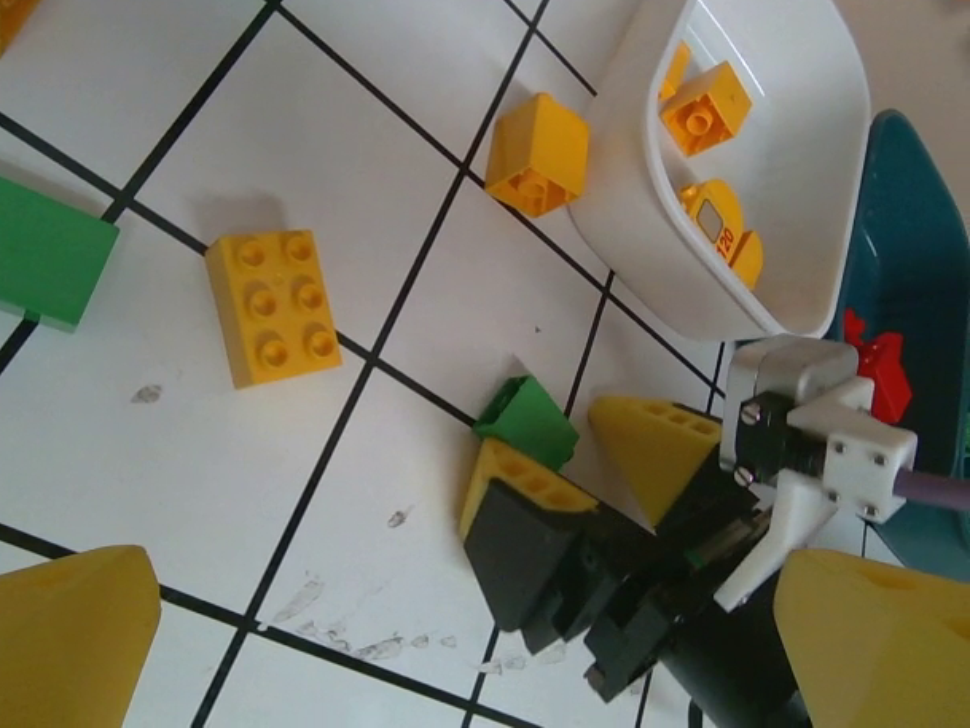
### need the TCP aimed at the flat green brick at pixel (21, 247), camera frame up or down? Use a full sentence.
For pointing at the flat green brick at pixel (21, 247), the required shift in the wrist image is up.

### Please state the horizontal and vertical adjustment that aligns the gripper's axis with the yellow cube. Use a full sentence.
In the plane at right angles to the fingers, the tool must move to align with the yellow cube by 3.1 centimeters right and 2.8 centimeters up.

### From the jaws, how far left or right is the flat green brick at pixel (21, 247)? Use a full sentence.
The horizontal offset in the image from the tool tip to the flat green brick at pixel (21, 247) is 11.9 centimeters left.

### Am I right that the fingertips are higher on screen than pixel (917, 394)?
No.

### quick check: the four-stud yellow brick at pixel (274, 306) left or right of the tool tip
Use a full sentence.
Relative to my fingers, the four-stud yellow brick at pixel (274, 306) is on my left.

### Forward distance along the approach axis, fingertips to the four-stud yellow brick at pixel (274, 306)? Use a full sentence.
The forward distance from the fingertips along the gripper's pointing direction to the four-stud yellow brick at pixel (274, 306) is 11.5 centimeters.

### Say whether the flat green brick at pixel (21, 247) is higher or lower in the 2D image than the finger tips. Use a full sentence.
In the 2D image, the flat green brick at pixel (21, 247) appears higher than the finger tips.

